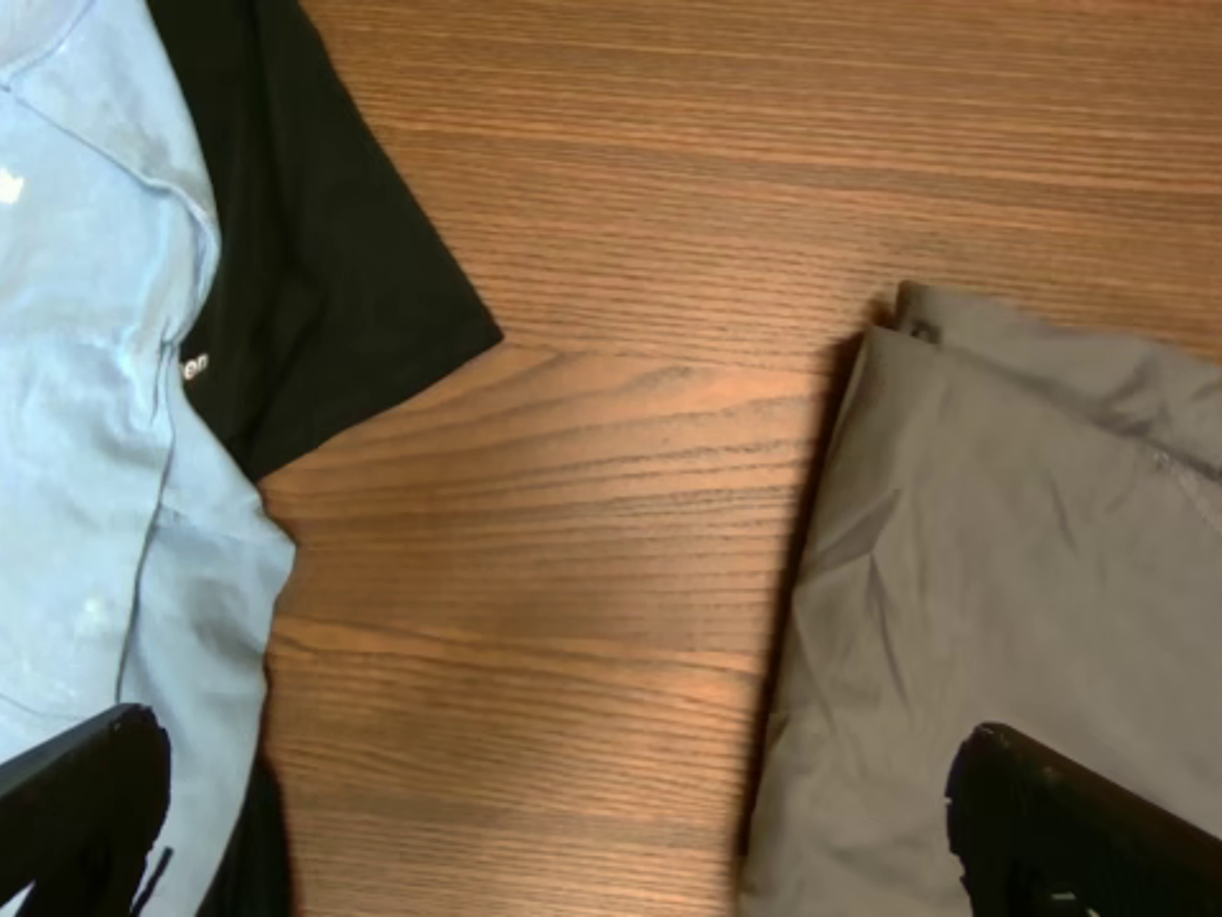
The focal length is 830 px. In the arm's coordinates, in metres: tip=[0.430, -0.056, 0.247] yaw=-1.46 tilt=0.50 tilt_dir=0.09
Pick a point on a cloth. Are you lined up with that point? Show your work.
Cloth: pixel (1090, 571)
Spot straight below the gripper: (555, 568)
Error right in the picture ≈ 0.215 m
Error up in the picture ≈ 0.001 m
Picture right, in the arm's axes = (cos(yaw), sin(yaw)) = (cos(-1.46), sin(-1.46)) = (0.111, -0.994)
Picture up, in the arm's axes = (-sin(yaw), cos(yaw)) = (0.994, 0.111)
Move = error right × picture right + error up × picture up = 0.215 × (0.111, -0.994) + 0.001 × (0.994, 0.111) = (0.025, -0.214) m
Target = tip + move = (0.430, -0.056) + (0.025, -0.214) = (0.455, -0.270) m
Length of the move = √(0.025² + (-0.214)²) = 0.215 m
Lined up (within 0.02 m)? 0.215 ≥ 0.02, so no
